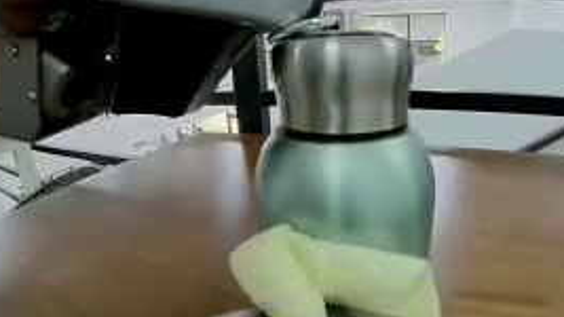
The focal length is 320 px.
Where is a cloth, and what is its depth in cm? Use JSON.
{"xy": [290, 271], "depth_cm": 9.0}
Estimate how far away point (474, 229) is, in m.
0.234
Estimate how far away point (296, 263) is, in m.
0.093
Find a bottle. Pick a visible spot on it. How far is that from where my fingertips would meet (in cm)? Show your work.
Where the fingertips would meet: pixel (284, 303), depth: about 10.7 cm
Bottle: pixel (345, 170), depth: about 10.6 cm
Ahead = object depth - fingertip depth = 10.6 - 10.7 = -0.1 cm
Right of the fingertips: about 2.1 cm
Down from the fingertips: about -4.7 cm
Straight-line distance = sqrt(ahead^2 + right^2 + down^2) = sqrt((-0.1)^2 + 2.1^2 + (-4.7)^2) = 5.1 cm
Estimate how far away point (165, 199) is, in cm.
33.9
